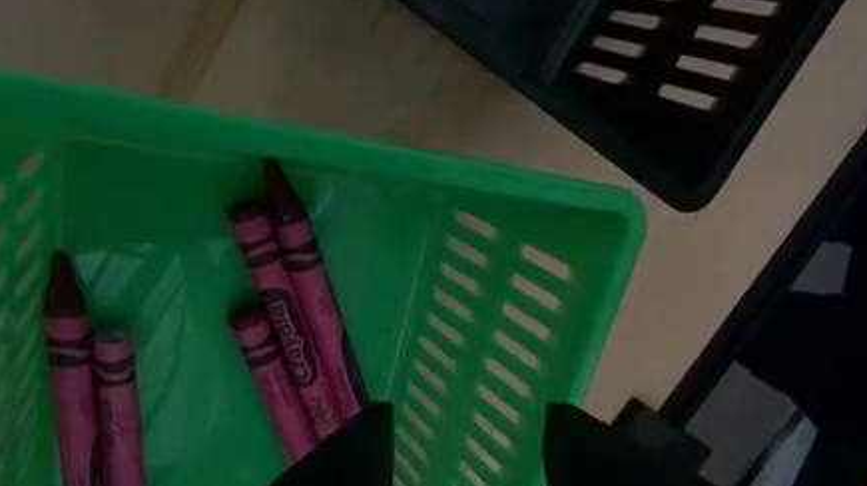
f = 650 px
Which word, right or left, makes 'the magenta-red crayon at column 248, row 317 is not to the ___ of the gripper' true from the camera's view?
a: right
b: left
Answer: a
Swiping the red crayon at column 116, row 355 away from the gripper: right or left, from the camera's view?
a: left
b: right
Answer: a
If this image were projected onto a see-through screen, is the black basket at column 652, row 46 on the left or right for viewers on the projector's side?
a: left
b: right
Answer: b
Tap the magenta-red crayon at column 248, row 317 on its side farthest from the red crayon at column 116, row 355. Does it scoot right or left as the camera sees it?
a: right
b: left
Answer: b
